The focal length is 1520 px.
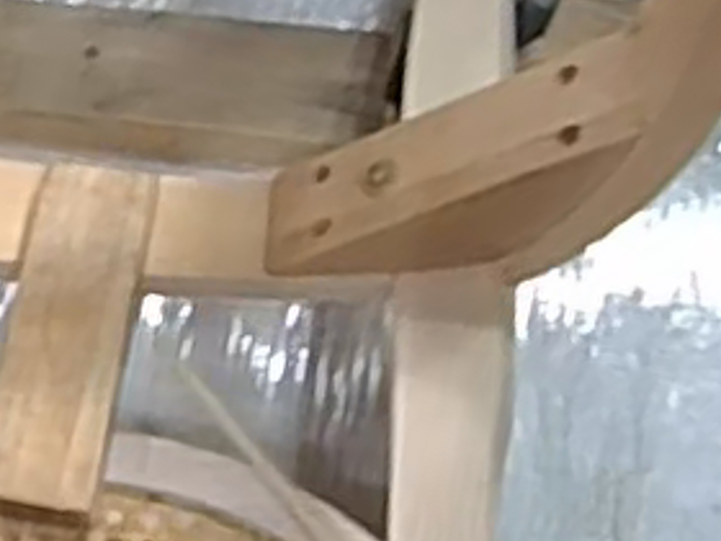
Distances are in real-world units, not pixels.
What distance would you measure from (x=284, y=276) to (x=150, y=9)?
0.299 metres

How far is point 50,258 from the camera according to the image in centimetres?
65.3

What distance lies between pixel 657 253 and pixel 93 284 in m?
0.352

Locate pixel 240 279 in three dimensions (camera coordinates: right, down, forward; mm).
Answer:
(-54, 4, 678)

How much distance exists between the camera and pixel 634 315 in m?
0.817

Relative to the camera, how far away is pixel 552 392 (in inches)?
31.05

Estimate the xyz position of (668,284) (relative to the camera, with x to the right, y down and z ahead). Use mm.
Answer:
(164, 8, 849)

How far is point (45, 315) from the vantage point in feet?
2.098

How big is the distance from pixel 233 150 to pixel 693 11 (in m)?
0.364

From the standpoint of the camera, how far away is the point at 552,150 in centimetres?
60.7

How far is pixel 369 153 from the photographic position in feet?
2.191

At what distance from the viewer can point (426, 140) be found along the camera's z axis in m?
0.653

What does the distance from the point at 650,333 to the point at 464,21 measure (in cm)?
19.2

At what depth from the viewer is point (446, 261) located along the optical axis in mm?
655

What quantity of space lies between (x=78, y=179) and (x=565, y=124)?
0.215m

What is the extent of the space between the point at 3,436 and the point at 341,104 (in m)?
0.334

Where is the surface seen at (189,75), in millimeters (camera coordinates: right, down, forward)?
(-98, -111, 868)

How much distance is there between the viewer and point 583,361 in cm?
79.9
